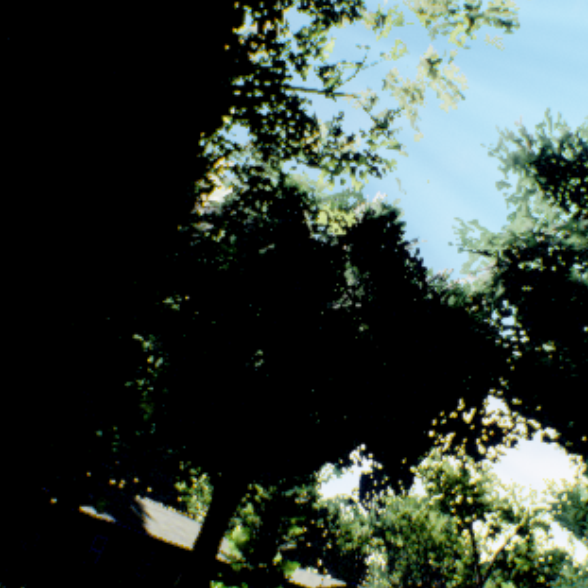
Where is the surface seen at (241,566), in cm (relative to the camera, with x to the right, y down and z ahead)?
(-526, 2899, 6461)

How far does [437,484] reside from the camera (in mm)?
57254

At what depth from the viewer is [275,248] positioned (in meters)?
34.6

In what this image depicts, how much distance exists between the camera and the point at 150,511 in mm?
44310

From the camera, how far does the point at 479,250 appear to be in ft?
107

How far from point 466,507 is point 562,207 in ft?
125

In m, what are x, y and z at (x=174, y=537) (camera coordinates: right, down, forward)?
(-7.74, 16.45, 41.45)

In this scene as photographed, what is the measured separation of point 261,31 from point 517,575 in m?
56.1

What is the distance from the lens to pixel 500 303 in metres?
32.6

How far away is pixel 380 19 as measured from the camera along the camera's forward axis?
12.8 m

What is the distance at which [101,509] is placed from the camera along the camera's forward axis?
57.5 feet

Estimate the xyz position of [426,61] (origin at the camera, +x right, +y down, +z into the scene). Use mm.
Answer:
(3066, -5257, 13581)

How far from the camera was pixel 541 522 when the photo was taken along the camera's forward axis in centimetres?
5781

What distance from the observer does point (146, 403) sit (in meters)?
18.1
